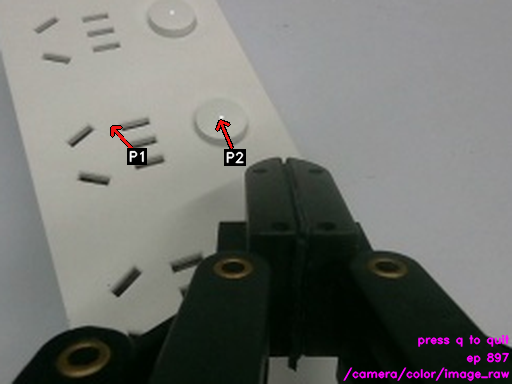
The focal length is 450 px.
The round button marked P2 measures 0.6 inches across.
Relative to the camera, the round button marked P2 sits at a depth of 4.7 inches.
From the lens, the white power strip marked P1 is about 4.6 inches away.
